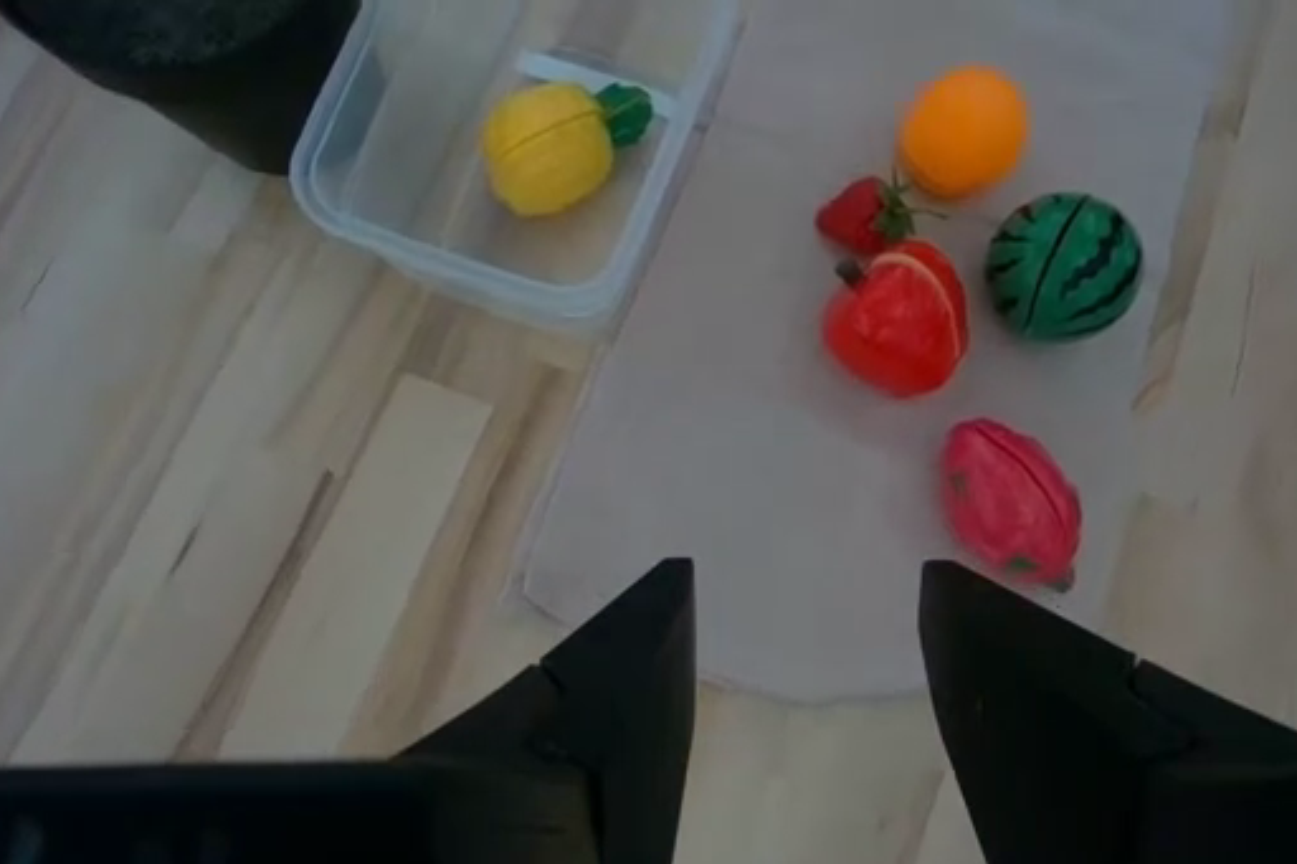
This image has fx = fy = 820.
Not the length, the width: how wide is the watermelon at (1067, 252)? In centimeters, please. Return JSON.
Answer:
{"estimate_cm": 6.0}
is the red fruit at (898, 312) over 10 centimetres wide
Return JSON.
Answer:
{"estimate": false}
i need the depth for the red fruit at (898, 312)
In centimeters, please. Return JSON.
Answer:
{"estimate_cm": 32.6}
